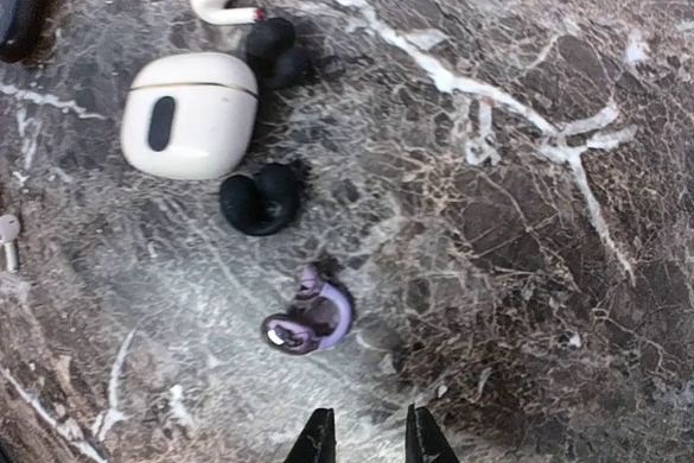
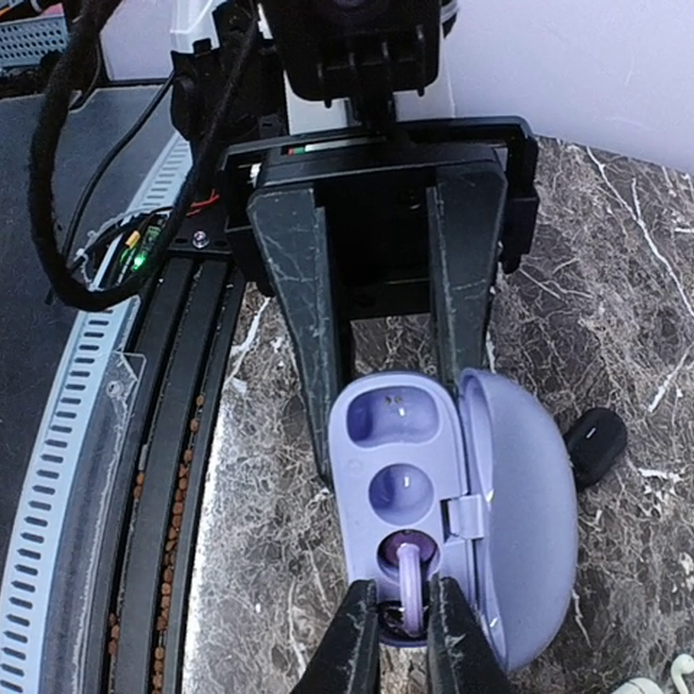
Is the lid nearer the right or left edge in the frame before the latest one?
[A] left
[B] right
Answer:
[A]
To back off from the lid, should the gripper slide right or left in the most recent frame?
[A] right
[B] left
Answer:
[B]
